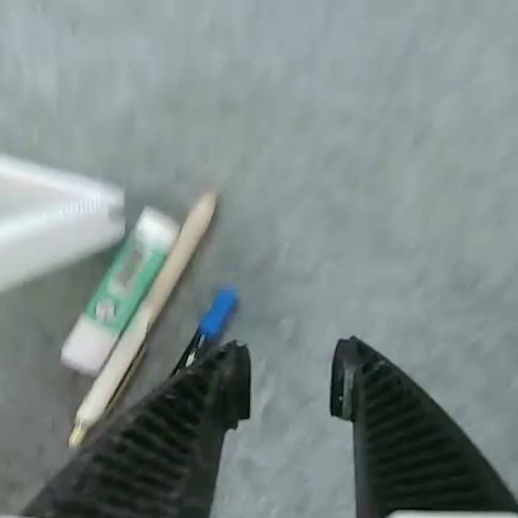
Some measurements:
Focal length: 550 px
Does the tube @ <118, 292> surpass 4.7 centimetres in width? no
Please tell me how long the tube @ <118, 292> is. 8 centimetres
